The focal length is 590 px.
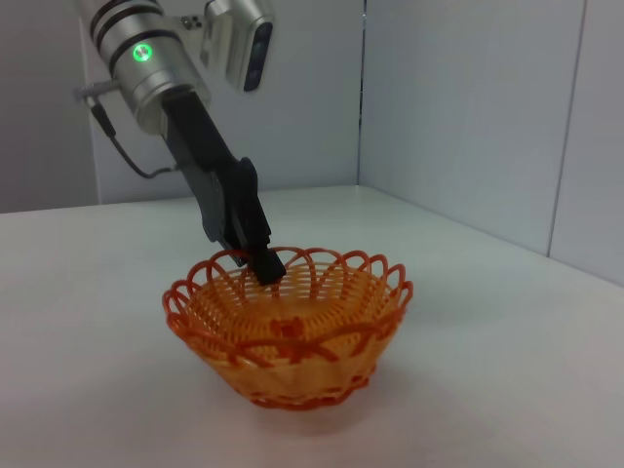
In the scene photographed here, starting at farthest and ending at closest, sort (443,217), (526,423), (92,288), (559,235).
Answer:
(443,217)
(559,235)
(92,288)
(526,423)

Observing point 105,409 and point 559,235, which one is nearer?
point 105,409

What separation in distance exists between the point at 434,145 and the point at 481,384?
0.453m

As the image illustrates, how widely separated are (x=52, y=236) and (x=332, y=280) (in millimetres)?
393

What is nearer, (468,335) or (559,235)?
(468,335)

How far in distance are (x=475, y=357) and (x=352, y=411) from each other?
112mm

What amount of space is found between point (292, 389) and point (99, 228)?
46.3cm

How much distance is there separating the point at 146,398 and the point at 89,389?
0.038 m

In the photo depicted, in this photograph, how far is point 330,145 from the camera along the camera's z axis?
92.5 cm

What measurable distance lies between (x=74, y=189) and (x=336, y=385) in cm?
66.8

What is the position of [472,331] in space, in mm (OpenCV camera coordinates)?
(117, 72, 449)

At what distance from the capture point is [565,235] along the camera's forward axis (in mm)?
597

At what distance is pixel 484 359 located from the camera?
1.334 ft

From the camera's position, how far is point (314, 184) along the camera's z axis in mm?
932

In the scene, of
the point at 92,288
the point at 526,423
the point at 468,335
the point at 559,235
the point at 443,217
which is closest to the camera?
the point at 526,423

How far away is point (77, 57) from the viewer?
2.652 feet

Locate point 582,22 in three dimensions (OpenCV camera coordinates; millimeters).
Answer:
(243, -196, 549)

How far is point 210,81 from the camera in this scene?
82.3 cm

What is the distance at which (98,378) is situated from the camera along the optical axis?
1.224ft

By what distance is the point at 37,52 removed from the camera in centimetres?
79.2

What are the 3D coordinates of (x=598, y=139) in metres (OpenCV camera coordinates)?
(0.257, -0.088, 0.549)

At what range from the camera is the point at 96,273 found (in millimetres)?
549

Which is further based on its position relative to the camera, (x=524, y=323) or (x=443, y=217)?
(x=443, y=217)
